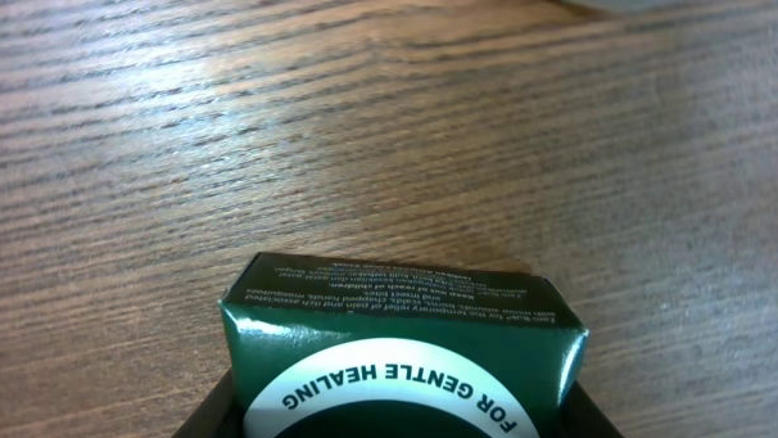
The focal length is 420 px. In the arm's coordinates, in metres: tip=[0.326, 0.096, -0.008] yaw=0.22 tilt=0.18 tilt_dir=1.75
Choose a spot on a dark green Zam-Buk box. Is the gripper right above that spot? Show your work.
Dark green Zam-Buk box: at (406, 361)
Where the gripper would land: (394, 379)
Error right in the image ~ 0.002 m
Error up in the image ~ 0.020 m
Image right, in the arm's axes = (cos(yaw), sin(yaw)) = (cos(0.22), sin(0.22)) = (0.976, 0.218)
Image up, in the arm's axes = (-sin(yaw), cos(yaw)) = (-0.218, 0.976)
Move = error right * image right + error up * image up = 0.002 * (0.976, 0.218) + 0.020 * (-0.218, 0.976) = (-0.002, 0.020) m
Goal = tip + move = (0.326, 0.096) + (-0.002, 0.020) = (0.324, 0.116) m
Length of the move = sqrt((-0.002)**2 + 0.020**2) = 0.02010 m
Lined up (within 0.02 m)? 0.02010 >= 0.02, so no
